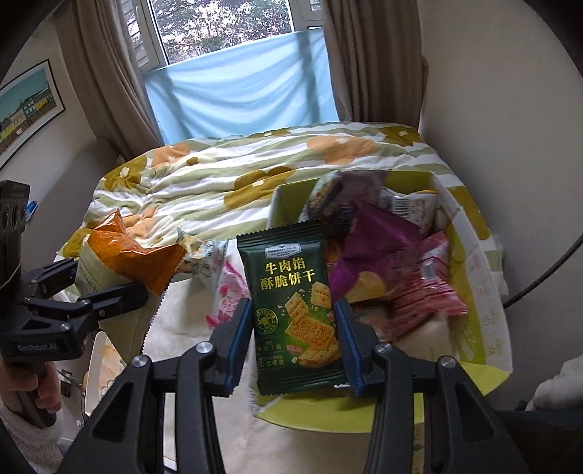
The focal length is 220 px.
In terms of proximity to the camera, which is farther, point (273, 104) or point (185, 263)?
point (273, 104)

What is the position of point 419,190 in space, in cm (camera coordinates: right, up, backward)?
(20.0, 9.1, -29.9)

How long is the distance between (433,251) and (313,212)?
0.171 m

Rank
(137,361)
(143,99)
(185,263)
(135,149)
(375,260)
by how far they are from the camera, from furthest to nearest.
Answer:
(135,149)
(143,99)
(185,263)
(375,260)
(137,361)

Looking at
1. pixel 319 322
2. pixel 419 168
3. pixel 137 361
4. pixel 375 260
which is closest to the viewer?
pixel 137 361

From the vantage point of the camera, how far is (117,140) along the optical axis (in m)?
1.052

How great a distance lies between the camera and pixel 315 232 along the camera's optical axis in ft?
0.420

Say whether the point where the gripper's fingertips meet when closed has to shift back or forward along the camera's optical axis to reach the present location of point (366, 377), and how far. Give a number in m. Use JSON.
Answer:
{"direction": "back", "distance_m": 0.063}

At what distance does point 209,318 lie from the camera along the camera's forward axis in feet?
1.052

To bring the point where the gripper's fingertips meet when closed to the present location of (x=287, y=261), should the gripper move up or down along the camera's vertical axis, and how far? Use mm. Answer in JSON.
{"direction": "up", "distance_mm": 29}

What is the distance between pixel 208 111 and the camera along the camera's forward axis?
3.978 ft

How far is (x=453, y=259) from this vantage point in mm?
245

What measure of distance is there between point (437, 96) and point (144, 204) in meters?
1.631

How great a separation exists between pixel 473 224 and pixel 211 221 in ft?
2.926

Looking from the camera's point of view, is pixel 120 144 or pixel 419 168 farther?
pixel 120 144

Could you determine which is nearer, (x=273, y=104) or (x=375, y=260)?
(x=375, y=260)

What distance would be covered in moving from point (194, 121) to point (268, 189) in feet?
3.321

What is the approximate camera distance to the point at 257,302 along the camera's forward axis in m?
0.116

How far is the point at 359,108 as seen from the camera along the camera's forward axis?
42.51 inches

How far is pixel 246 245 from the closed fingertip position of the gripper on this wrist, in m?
0.047

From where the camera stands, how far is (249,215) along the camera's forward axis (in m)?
0.708

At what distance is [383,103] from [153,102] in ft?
4.988

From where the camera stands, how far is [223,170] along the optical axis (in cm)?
89.9

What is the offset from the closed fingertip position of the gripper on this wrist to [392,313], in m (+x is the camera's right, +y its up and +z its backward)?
(0.120, -0.042, -0.112)

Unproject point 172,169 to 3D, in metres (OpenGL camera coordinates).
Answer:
(-0.620, 0.405, -0.983)

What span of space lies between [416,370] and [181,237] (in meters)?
0.384

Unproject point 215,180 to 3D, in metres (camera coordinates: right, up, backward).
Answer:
(-0.327, 0.288, -0.879)
